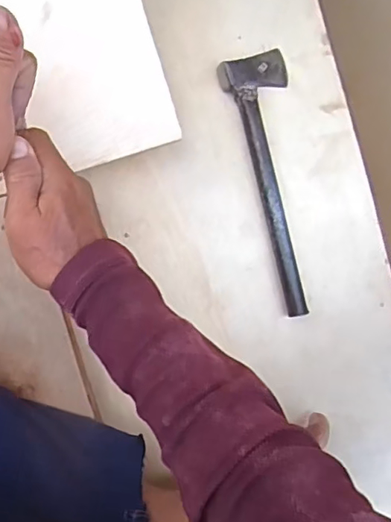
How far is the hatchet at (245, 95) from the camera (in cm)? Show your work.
Opposite edges: (244, 58), (308, 314)
True size: about 27.9 cm
Apparent size = sqrt((308 - 244)^2 + (314 - 58)^2) = 264 px
Focal length: about 530 px
Distance = focal length * true size / apparent size = 530 * 27.9 / 264 = 56.0 cm
